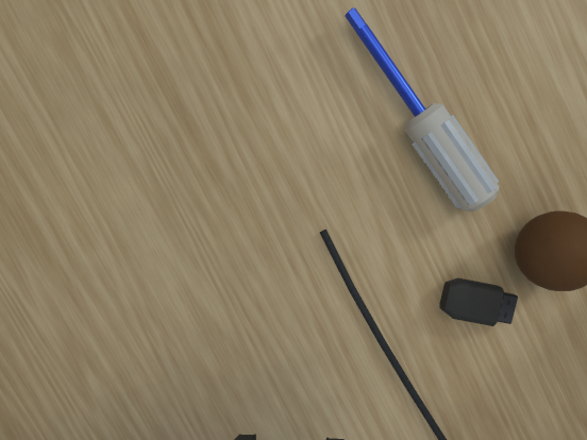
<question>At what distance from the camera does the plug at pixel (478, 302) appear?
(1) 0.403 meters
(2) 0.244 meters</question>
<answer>(2)</answer>
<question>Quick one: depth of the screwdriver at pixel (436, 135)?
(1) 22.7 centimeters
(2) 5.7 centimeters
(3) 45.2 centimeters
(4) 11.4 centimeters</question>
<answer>(1)</answer>
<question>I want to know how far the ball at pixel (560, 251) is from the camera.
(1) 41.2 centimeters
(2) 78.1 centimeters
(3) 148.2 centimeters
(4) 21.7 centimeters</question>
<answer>(4)</answer>
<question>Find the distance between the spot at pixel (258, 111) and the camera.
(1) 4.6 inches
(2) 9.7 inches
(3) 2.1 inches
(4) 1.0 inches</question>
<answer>(2)</answer>
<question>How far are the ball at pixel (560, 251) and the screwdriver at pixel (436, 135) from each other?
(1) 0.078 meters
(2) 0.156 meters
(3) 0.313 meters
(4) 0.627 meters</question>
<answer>(1)</answer>
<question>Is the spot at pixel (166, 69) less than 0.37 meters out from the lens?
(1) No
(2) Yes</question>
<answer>(2)</answer>
